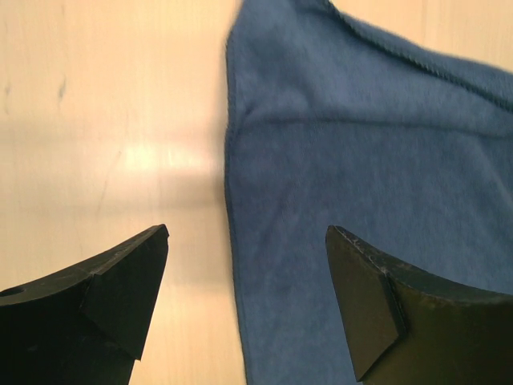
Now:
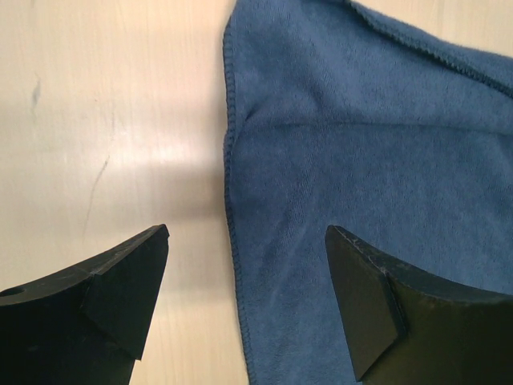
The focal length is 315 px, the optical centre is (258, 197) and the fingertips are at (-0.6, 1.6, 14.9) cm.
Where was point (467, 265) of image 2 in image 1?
[452, 258]
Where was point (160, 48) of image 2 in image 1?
[171, 52]
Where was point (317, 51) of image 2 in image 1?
[309, 56]
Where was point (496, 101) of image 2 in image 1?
[474, 103]
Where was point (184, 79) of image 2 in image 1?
[191, 80]
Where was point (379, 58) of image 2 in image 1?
[366, 64]
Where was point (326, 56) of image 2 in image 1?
[318, 61]
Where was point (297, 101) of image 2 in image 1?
[291, 100]
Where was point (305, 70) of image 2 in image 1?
[298, 72]
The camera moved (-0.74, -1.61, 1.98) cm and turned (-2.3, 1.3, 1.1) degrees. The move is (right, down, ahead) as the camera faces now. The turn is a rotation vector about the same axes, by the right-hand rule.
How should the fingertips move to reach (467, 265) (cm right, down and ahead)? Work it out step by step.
Same point in image 1: (452, 258)
Lens distortion: small
Without the rotation = (452, 258) rotated by (2.3, -1.3, -1.1) degrees = (442, 241)
Shift in x = 442 - 467 = -25 px
Pixels from centre = 442 - 258 = 184 px
Depth = (focal length * move right - pixels from centre * move ahead) / shift = (315 * (-0.74) - 184 * 1.98) / (-25) = (-233.1 - 364.32) / (-25) = -597.42 / (-25) = 23.9 cm
Right of the camera ≈ 16.1 cm
Down from the camera ≈ 5.3 cm
From the fingertips = (right, down, depth) - fingertips = (16.1, 5.3, 23.9) - (-0.6, 1.6, 14.9) = (16.7, 3.7, 9.0) cm
Between the fingers? no
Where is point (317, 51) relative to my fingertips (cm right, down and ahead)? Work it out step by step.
Same point in image 1: (309, 56)
Lens distortion: small
Without the rotation = (309, 56) rotated by (2.3, -1.3, -1.1) degrees = (300, 40)
Shift in x = 300 - 317 = -17 px
Pixels from centre = 300 - 258 = 42 px
Depth = (focal length * move right - pixels from centre * move ahead) / shift = (315 * (-0.74) - 42 * 1.98) / (-17) = (-233.1 - 83.16) / (-17) = -316.26 / (-17) = 18.6 cm
Right of the camera = (x - centre x) * depth / focal length = (317 - 258) * 18.6 / 315 = 3.5 cm
Down from the camera = (y - centre y) * depth / focal length = (51 - 197) * 18.6 / 315 = -8.6 cm
From the fingertips = (right, down, depth) - fingertips = (3.5, -8.6, 18.6) - (-0.6, 1.6, 14.9) = (4.1, -10.2, 3.7) cm
Between the fingers? no
